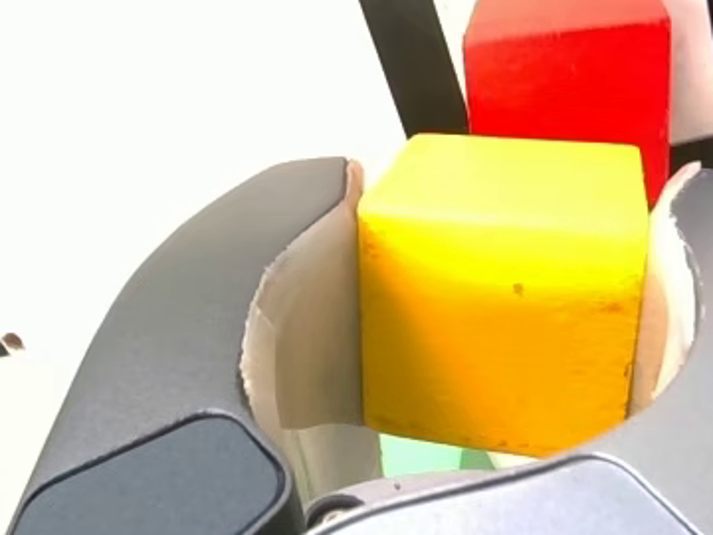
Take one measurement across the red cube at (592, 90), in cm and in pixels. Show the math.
Real size ≈ 4.0 cm
Opposite edges: (466, 90), (670, 90)
Size in the image = 670 − 466 = 204 px
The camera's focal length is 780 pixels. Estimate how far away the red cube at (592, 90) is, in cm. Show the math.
Distance from the camera = focal length × real size ÷ size in the image = 780 × 4.0 ÷ 204 = 15.3 cm
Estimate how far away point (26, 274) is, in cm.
26.2
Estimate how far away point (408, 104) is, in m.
0.206
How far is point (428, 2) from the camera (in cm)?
19.2
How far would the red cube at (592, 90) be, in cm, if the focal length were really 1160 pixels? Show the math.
Distance from the camera = focal length × real size ÷ size in the image = 1160 × 4.0 ÷ 204 = 22.7 cm
